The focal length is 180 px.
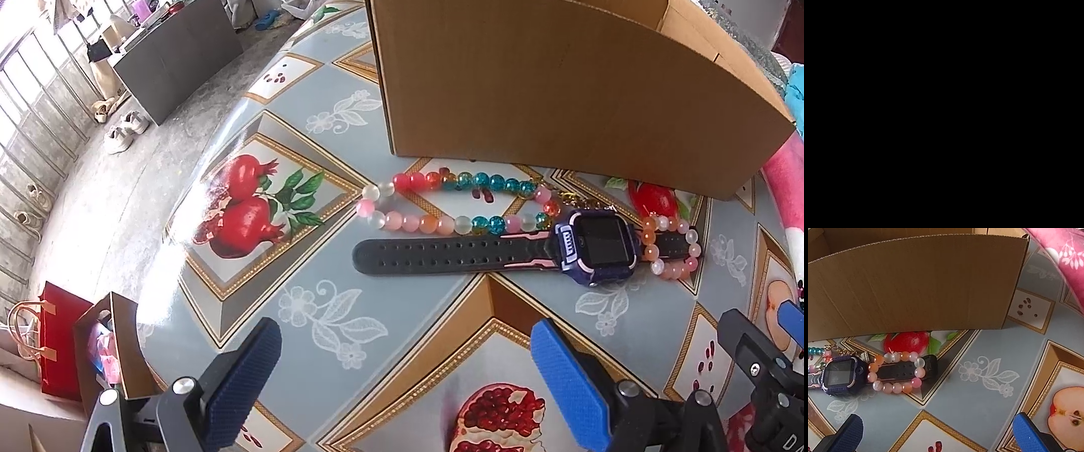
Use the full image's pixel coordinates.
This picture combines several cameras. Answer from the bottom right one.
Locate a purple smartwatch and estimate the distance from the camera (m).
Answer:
(841, 375), 0.149 m

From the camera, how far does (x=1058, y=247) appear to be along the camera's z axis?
319 millimetres

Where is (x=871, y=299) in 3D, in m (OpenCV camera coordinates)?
(-0.063, -0.036, 0.146)

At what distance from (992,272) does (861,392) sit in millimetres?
152

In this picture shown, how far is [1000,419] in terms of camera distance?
0.455ft

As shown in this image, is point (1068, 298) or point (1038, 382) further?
point (1068, 298)

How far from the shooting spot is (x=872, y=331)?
18.4cm

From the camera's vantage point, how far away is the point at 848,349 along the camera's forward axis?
0.18 meters

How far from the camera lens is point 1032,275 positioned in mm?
254

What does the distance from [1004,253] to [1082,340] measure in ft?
0.49

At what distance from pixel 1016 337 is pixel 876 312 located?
0.14 metres

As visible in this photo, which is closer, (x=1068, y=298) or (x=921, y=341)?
(x=921, y=341)

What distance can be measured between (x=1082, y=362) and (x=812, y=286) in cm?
27.3

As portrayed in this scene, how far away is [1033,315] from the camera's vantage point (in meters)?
0.20

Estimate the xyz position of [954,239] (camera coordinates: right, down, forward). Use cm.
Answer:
(0.6, -6.4, 10.6)

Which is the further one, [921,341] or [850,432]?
[921,341]

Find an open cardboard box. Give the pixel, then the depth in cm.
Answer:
[891, 288], 13.9 cm

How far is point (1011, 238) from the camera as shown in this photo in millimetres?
103

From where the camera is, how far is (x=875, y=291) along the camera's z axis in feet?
0.46
